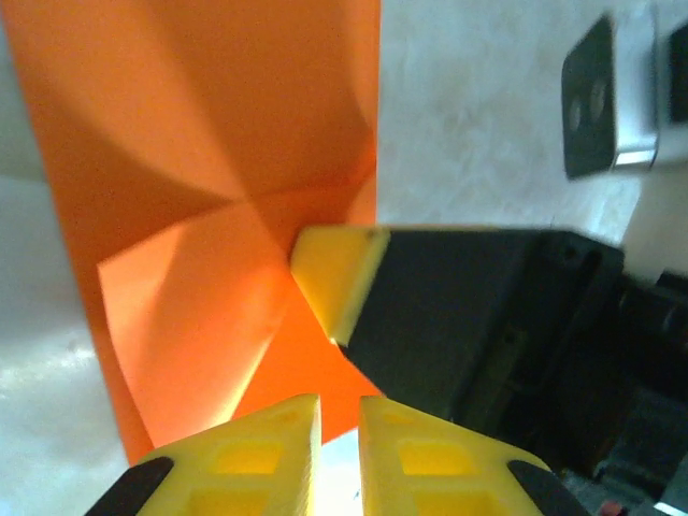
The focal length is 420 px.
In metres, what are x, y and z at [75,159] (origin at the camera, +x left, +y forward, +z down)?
(0.058, 0.093, -0.023)

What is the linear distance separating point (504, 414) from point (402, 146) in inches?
3.85

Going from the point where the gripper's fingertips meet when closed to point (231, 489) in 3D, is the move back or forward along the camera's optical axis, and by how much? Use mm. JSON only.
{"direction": "back", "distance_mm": 36}

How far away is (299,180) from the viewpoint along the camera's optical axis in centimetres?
13.2

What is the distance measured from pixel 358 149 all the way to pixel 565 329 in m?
0.084

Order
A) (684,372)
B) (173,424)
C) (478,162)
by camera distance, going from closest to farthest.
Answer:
(684,372) → (173,424) → (478,162)

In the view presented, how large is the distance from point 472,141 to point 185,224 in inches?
5.03

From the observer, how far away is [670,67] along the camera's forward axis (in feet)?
0.322

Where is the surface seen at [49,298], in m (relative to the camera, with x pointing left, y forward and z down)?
(0.068, 0.099, 0.009)

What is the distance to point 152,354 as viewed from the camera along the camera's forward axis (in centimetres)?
11.8

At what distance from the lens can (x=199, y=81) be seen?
105 millimetres

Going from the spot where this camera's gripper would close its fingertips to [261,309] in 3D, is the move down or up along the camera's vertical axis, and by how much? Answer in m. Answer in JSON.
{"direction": "up", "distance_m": 0.019}

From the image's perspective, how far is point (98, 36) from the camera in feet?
0.293

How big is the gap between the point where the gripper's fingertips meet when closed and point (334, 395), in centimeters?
8.2

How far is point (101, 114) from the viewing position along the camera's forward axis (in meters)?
0.094

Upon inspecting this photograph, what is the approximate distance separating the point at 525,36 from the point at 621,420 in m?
0.170

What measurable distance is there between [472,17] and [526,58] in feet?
0.146

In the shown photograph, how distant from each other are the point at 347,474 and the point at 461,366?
0.125 metres

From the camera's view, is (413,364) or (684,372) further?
(413,364)

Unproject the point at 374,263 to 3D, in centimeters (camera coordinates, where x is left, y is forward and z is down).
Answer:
(-1.0, 10.8, 0.1)

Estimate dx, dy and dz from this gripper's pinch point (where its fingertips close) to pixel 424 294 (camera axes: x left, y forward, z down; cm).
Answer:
(-2.1, 1.0, -2.6)

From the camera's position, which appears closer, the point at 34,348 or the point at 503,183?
the point at 34,348

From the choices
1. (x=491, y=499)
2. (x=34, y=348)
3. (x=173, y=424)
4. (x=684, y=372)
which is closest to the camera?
(x=491, y=499)

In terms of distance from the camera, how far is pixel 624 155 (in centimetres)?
10.8

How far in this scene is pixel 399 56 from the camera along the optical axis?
0.469 feet

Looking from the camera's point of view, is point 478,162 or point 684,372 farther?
point 478,162

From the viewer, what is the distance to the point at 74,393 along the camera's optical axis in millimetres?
108
